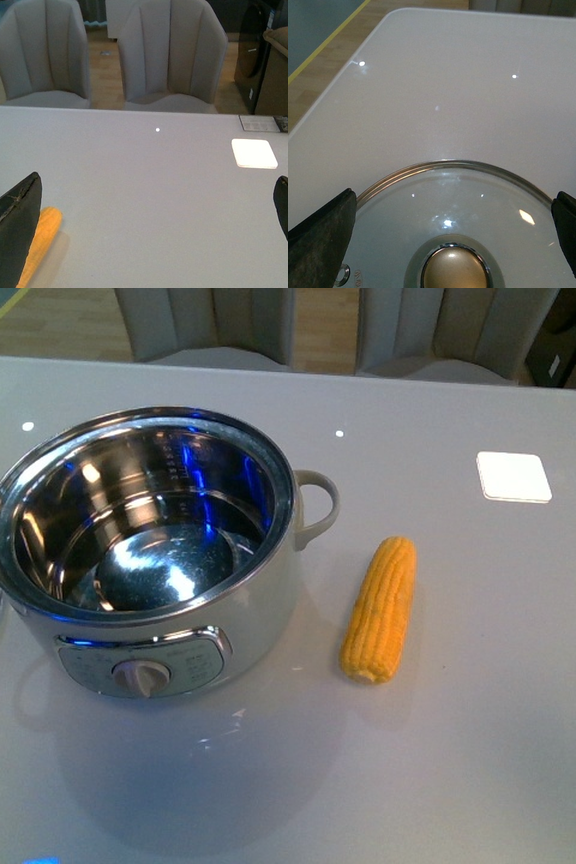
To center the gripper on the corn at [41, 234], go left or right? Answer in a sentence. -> For the corn at [41, 234], it's left.
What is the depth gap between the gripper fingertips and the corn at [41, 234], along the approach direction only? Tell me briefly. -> About 20.3 cm.
